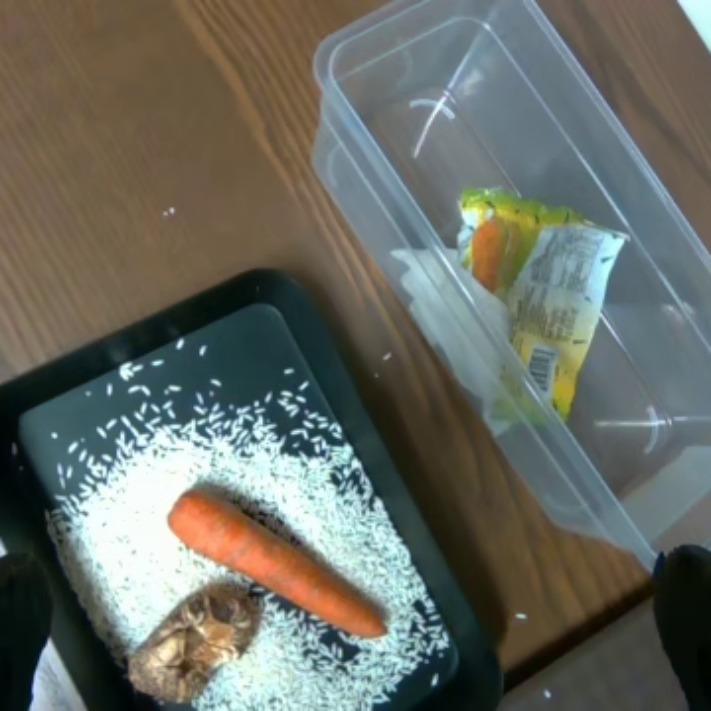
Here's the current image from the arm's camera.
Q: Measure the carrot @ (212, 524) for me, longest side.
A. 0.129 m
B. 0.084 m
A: A.
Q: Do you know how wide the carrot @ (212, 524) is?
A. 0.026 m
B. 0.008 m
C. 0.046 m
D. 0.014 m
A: A.
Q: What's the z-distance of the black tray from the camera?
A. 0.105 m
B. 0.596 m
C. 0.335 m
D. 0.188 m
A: C.
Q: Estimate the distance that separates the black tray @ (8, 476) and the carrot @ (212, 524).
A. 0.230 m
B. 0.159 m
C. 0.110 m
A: C.
